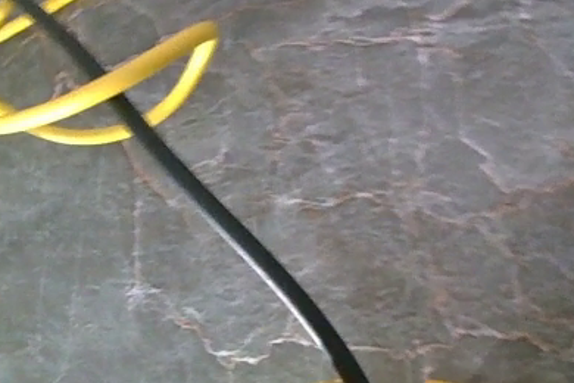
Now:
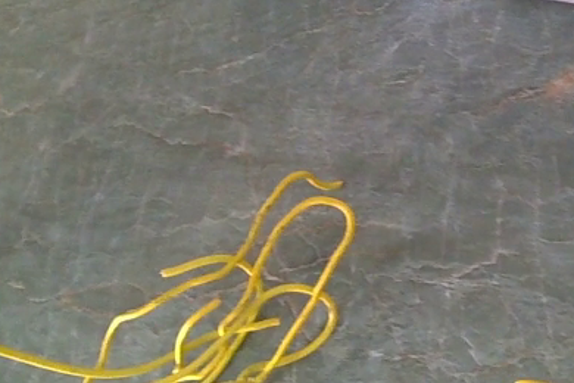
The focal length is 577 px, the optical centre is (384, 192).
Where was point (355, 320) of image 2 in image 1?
[241, 141]
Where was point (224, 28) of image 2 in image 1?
out of view
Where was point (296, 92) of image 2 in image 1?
out of view
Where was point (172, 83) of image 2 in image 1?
out of view
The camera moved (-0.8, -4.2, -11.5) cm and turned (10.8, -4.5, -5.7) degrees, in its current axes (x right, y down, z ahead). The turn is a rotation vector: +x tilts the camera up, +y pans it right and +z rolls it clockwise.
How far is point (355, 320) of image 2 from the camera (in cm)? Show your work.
Match in image 1: (241, 141)
Lens distortion: small
Corrected for the turn = (241, 141) rotated by (-10.8, 4.5, 5.7) degrees = (289, 238)
Disparity in y = 238 - 320 = -82 px
Pixels from centre = 238 - 192 = 46 px
Depth = (focal length * move down - pixels from centre * move ahead) / disparity = (577 * (-4.2) - 46 * (-11.5)) / (-82) = (-2423.4 - (-529)) / (-82) = -1894.4 / (-82) = 23.1 cm
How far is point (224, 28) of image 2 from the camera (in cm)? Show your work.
Match in image 1: out of view, so can't triangulate
Estimated depth ~ 31.9 cm
